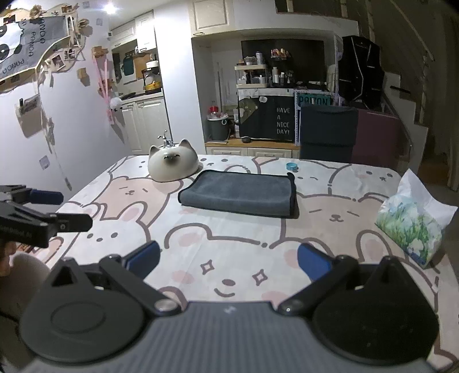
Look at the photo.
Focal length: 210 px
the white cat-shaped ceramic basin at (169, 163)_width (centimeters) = 11.6
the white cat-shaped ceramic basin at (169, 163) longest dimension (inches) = 6.7
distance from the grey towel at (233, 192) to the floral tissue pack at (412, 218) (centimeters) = 45.4
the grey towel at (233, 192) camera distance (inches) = 22.8
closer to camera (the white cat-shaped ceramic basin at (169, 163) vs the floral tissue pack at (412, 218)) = floral tissue pack
